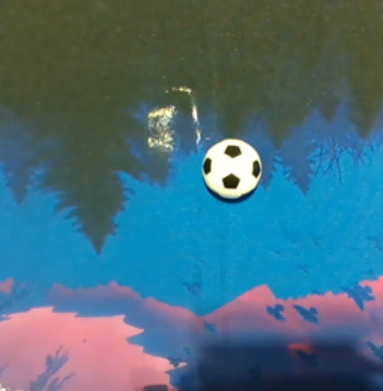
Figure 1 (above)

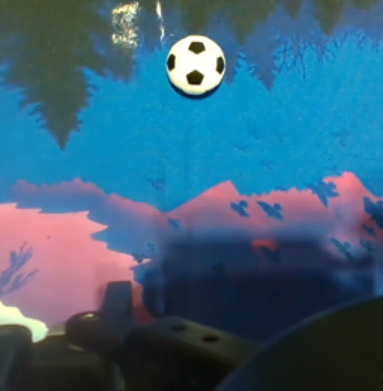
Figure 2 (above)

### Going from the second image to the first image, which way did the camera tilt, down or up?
Up

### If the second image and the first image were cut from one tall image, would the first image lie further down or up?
Up

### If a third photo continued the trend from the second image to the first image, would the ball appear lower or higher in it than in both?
Lower

